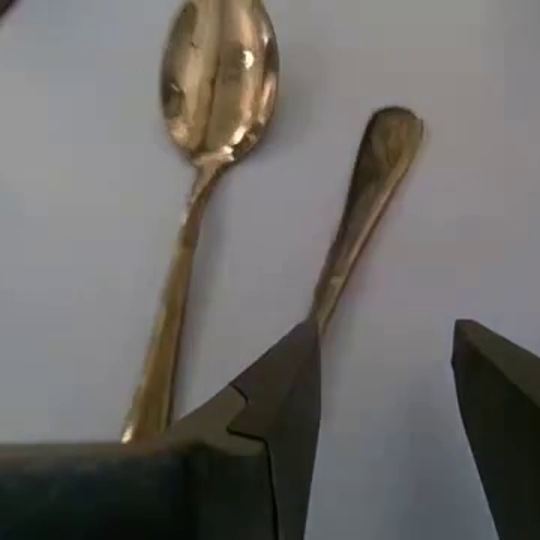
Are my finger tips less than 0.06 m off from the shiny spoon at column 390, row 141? nope
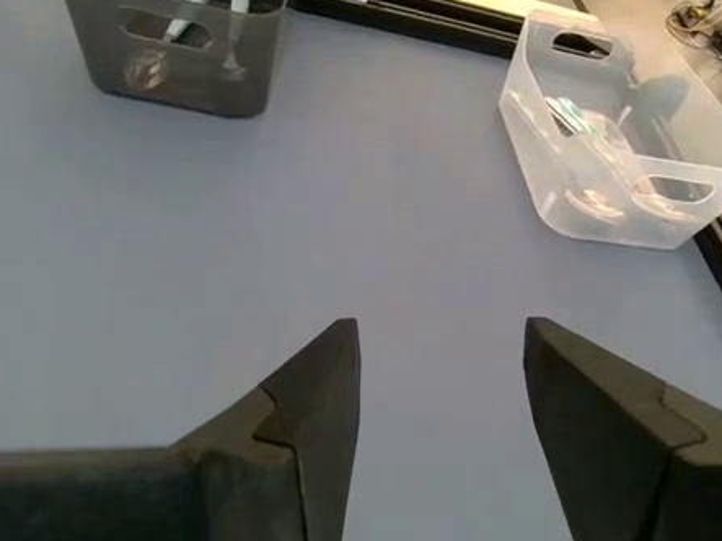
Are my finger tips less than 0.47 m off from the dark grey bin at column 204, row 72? yep
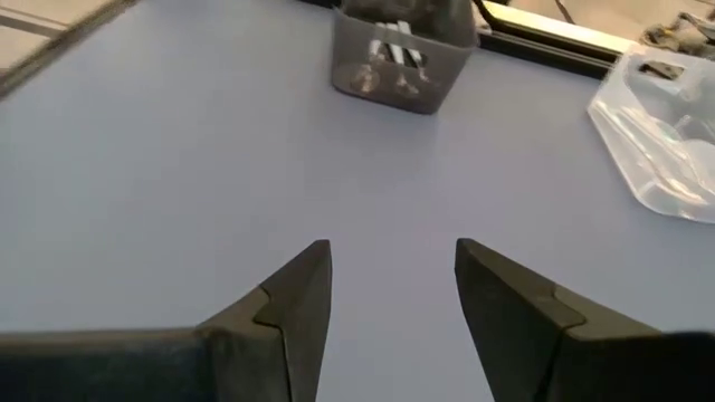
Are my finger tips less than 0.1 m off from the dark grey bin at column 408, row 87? nope
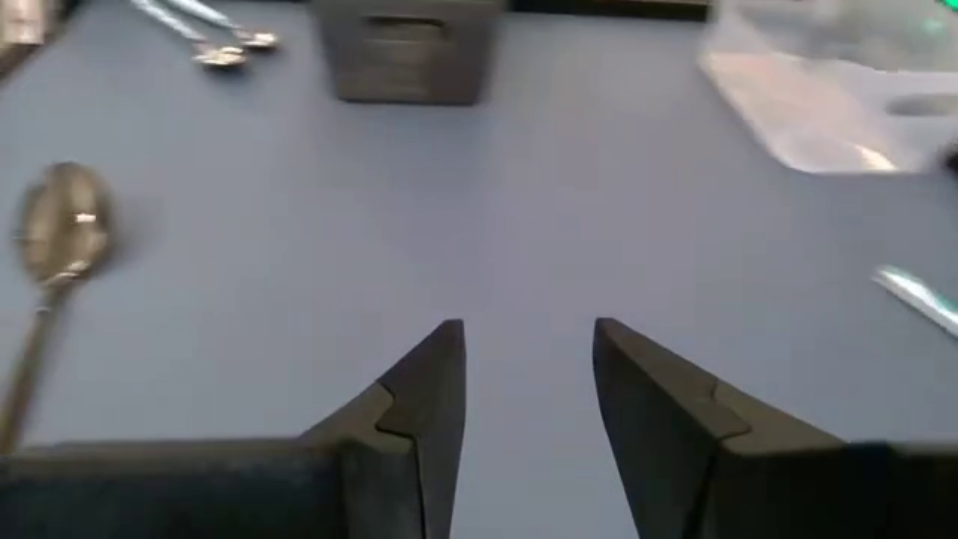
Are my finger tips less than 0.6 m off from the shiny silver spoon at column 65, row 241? yep
